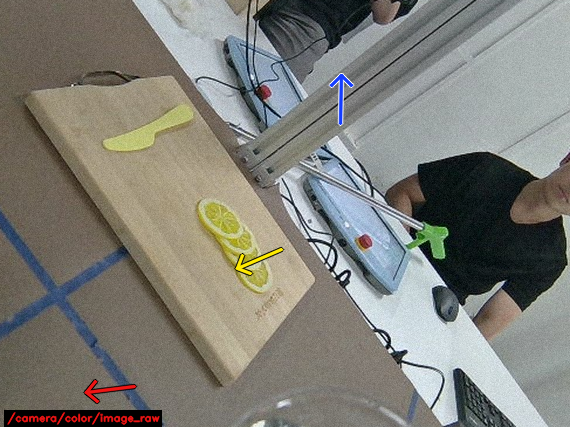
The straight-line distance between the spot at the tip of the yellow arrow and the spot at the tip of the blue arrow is 0.27 m.
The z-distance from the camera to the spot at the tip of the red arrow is 0.40 m.
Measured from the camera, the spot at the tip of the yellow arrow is 0.59 m away.
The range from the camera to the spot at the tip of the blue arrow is 0.67 m.
